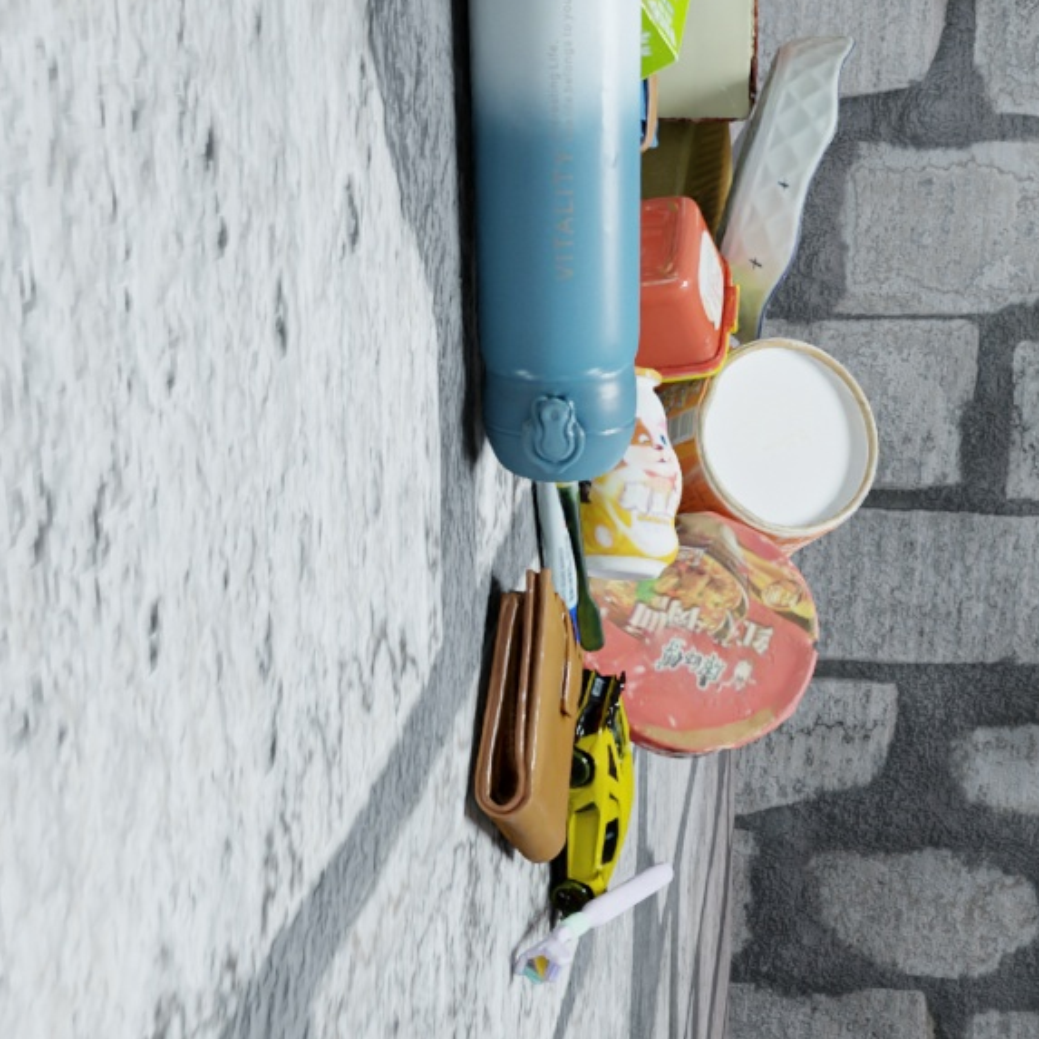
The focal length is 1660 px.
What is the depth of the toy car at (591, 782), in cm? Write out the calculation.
Edges: (616, 676), (578, 911)
True span across the line of sight ≈ 12.8 cm
Span in the image = √((616 − 578)² + (911 − 676)²) = 238 px
Distance = focal length × true span ÷ span in the image = 1660 × 12.8 ÷ 238 = 89.3 cm
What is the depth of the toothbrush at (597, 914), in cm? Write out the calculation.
Edges: (520, 976), (673, 867)
True span across the line of sight ≈ 9.7 cm
Span in the image = √((673 − 520)² + (976 − 867)²) = 188 px
Distance = focal length × true span ÷ span in the image = 1660 × 9.7 ÷ 188 = 85.6 cm
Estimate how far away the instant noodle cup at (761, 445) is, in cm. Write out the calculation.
Edges: (788, 338), (788, 552)
True span across the line of sight ≈ 13.2 cm
Span in the image = 552 − 338 = 214 px
Distance = focal length × true span ÷ span in the image = 1660 × 13.2 ÷ 214 = 102.4 cm
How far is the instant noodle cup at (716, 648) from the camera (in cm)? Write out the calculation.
Edges: (702, 512), (702, 754)
True span across the line of sight ≈ 14.2 cm
Span in the image = 754 − 512 = 242 px
Distance = focal length × true span ÷ span in the image = 1660 × 14.2 ÷ 242 = 97.4 cm
